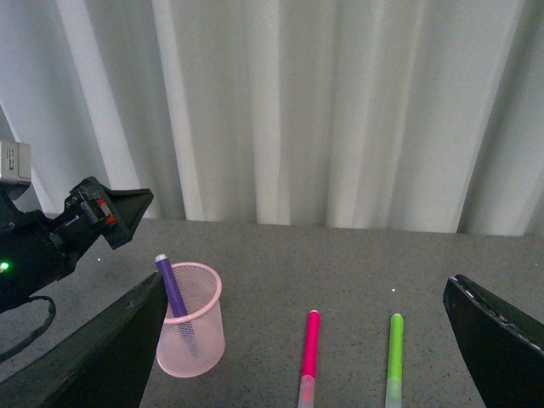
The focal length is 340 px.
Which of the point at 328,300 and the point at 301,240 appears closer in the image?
the point at 328,300

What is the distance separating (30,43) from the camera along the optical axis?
532 mm

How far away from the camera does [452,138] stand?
541 millimetres

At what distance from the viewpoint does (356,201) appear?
0.617 m

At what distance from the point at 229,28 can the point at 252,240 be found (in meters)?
0.352

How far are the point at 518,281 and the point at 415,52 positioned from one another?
0.382m

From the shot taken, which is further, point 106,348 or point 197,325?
point 197,325

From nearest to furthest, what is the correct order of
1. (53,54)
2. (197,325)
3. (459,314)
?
(459,314) < (197,325) < (53,54)

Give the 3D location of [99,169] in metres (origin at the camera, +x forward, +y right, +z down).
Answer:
(0.675, -0.345, -0.077)

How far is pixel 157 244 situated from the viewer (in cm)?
59.9

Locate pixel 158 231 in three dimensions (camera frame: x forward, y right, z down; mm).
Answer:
(637, -214, 44)

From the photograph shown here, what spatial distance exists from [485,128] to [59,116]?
716 mm

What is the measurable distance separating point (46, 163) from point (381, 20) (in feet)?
2.044

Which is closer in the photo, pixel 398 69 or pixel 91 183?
pixel 91 183

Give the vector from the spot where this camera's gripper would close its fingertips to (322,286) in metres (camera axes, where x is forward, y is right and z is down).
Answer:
(0.405, 0.067, 0.094)

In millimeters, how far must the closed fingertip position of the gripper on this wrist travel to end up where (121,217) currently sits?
264

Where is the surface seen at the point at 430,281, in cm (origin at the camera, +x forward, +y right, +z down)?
(50.9, 24.0, 11.1)

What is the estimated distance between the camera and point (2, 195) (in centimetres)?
26.6

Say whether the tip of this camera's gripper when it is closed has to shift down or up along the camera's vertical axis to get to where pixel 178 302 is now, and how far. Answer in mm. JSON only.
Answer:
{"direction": "down", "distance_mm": 78}

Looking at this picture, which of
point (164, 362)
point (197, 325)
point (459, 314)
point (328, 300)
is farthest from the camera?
point (328, 300)

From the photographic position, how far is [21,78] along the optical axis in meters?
0.549

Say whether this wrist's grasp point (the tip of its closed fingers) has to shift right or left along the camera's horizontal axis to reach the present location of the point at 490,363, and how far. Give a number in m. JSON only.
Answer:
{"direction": "right", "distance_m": 0.045}

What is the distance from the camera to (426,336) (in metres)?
0.422

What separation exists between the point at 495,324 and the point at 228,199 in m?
0.621

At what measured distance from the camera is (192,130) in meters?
0.566

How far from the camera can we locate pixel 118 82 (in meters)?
0.548
